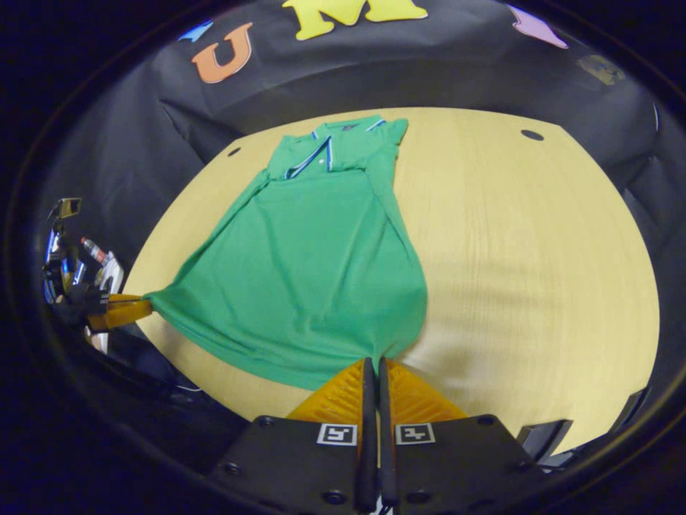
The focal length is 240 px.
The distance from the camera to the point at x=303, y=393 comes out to 17.9 cm.
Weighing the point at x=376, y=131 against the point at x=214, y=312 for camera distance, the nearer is the point at x=214, y=312.
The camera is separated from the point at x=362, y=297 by 21.4 cm.
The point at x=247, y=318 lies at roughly 23.8 cm from the camera.
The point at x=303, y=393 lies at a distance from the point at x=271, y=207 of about 29.3 cm.
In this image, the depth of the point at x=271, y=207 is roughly 34.3 cm.
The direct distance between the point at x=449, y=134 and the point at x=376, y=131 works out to 14.9 cm.
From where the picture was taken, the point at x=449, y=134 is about 34.8 cm away.
